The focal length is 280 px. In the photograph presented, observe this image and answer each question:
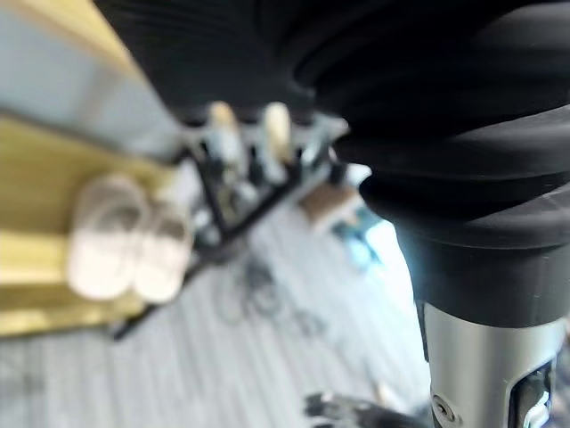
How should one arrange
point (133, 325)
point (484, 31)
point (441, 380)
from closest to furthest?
point (484, 31) → point (441, 380) → point (133, 325)

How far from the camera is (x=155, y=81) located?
123mm

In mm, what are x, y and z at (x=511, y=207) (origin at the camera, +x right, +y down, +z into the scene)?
(56, -6, 71)

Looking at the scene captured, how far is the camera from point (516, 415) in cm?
10.8

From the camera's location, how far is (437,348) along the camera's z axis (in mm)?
114

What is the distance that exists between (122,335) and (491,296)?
32.58 inches

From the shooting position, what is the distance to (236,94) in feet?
0.371

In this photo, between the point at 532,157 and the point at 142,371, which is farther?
the point at 142,371

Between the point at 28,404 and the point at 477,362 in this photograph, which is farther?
the point at 28,404

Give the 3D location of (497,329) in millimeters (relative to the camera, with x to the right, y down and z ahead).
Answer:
(70, 34, 94)

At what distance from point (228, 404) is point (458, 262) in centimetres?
91.6

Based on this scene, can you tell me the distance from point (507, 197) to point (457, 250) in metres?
0.023

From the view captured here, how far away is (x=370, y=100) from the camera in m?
0.070

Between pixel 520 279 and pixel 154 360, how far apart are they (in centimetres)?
84.6

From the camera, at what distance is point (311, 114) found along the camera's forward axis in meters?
0.152

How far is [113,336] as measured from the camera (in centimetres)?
69.1

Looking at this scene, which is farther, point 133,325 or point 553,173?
point 133,325

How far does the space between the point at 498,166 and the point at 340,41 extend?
4.6 centimetres

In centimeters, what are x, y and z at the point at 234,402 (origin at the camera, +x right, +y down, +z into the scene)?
(-16.9, 51.4, 83.5)

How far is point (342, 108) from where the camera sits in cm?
7.6

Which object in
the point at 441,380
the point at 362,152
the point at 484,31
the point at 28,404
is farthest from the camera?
the point at 28,404

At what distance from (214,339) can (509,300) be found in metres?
0.919

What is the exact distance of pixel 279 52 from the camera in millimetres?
74
